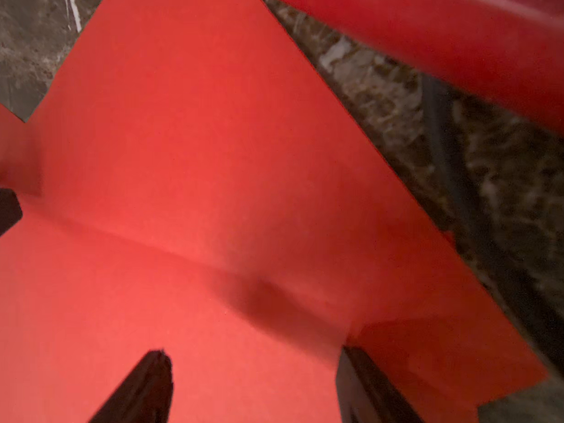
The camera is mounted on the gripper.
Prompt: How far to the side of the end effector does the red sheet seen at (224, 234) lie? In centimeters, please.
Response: 1.2cm left

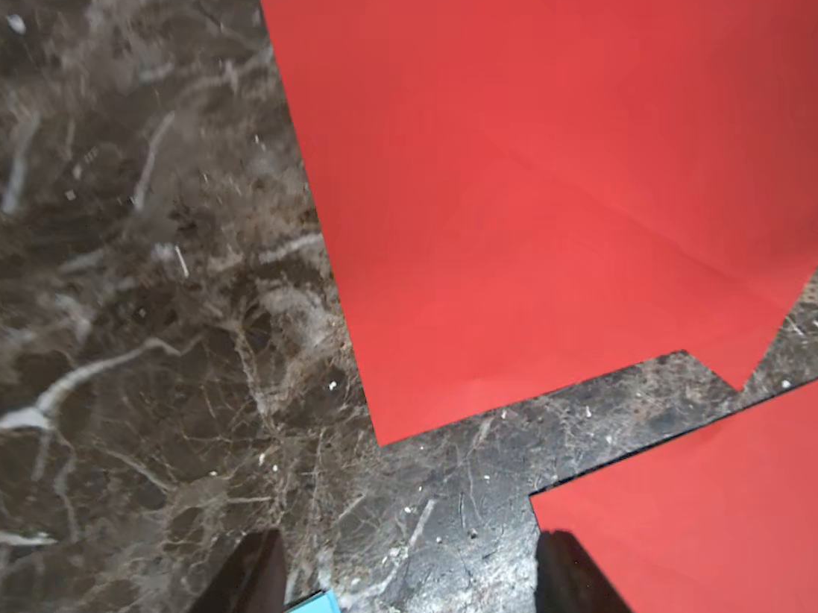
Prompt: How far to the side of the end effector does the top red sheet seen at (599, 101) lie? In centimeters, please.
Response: 8.5cm right

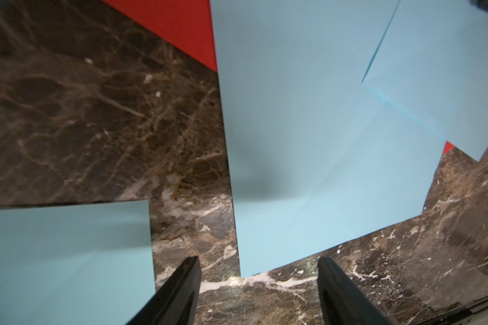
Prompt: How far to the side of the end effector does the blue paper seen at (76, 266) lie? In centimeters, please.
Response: 9.3cm left

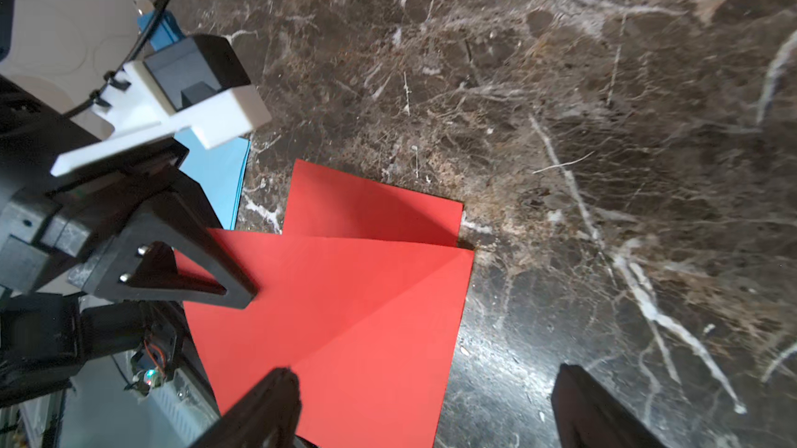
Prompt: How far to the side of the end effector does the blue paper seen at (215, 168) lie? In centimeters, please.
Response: 26.4cm left

